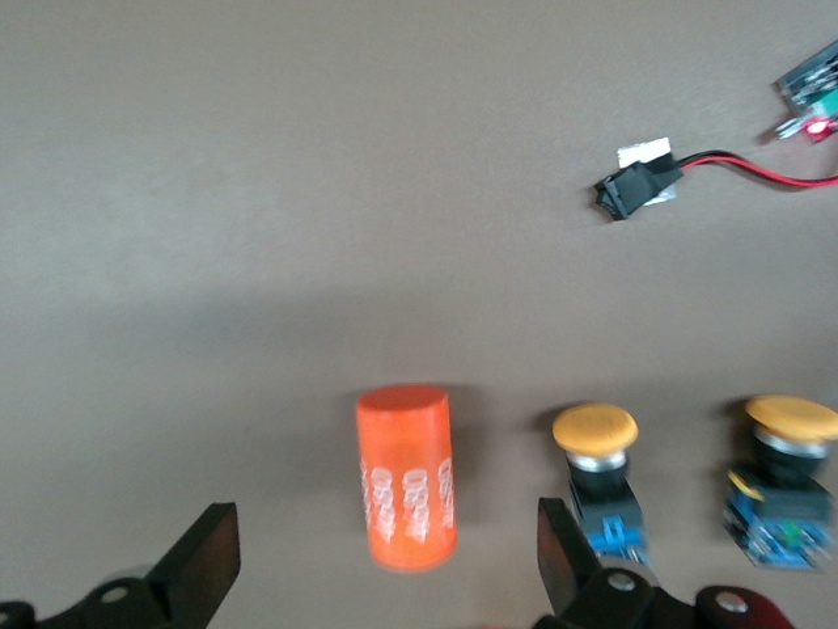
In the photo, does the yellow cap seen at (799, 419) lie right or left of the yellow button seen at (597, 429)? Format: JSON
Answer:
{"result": "right"}
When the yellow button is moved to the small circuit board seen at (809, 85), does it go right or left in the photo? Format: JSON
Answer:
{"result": "right"}
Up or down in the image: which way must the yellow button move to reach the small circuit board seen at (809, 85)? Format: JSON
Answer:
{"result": "up"}
